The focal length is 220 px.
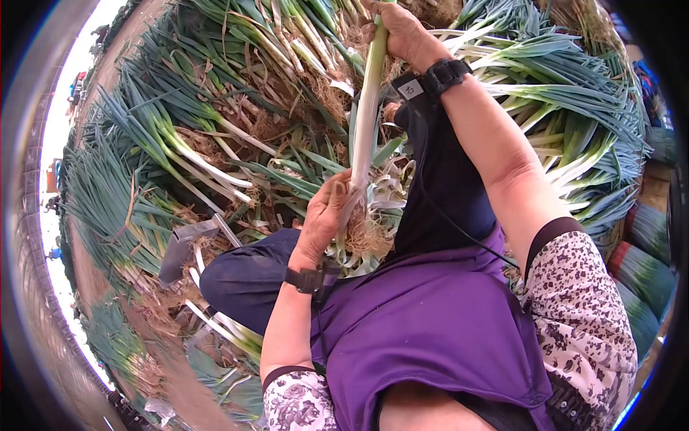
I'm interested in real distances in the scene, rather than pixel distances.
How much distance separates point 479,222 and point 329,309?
0.292 m

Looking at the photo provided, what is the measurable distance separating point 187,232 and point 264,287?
1.118ft

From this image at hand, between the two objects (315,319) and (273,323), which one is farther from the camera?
(315,319)

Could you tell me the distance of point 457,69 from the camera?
0.644 feet

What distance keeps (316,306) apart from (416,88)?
0.385 meters

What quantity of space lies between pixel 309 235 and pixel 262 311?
197mm

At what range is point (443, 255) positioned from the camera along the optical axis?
0.315m

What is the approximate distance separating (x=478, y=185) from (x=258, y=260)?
0.445 metres

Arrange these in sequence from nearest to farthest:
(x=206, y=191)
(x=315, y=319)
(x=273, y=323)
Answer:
(x=273, y=323), (x=315, y=319), (x=206, y=191)

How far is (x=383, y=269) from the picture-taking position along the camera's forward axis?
34.7cm

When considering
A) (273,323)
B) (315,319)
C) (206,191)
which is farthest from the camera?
(206,191)

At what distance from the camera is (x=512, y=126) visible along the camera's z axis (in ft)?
0.638

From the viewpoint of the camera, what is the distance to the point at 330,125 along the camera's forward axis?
0.665 meters

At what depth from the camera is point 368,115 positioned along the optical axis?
0.285 metres

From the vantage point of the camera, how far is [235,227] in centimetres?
87.0

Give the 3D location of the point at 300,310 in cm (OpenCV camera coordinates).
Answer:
(-7.4, 13.6, 31.1)

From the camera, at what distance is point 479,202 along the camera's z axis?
290 mm

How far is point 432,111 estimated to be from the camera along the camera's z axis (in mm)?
260

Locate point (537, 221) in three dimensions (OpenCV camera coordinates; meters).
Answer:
(0.187, 0.000, 0.160)

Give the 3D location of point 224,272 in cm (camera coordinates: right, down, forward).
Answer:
(-25.1, 10.3, 38.6)

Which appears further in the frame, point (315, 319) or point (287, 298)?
point (315, 319)

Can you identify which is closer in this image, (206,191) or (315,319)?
(315,319)

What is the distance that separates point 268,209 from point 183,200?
0.439 meters
